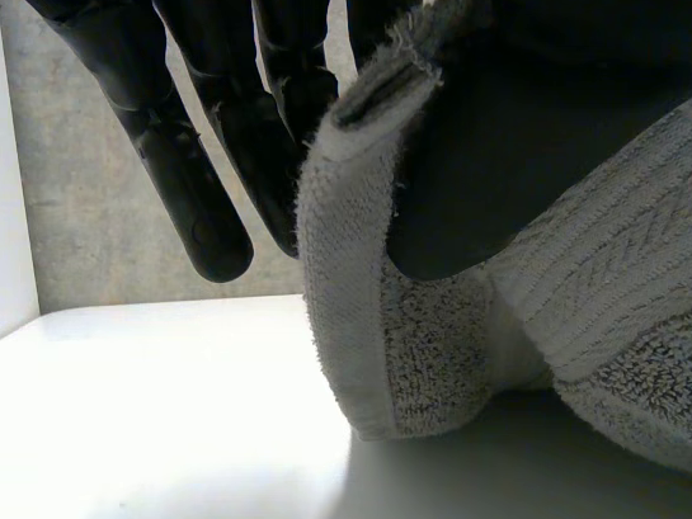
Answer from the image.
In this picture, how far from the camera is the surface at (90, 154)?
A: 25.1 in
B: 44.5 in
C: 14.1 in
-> A
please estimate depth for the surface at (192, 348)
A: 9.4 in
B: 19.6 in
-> B
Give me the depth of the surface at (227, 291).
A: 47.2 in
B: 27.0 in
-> B
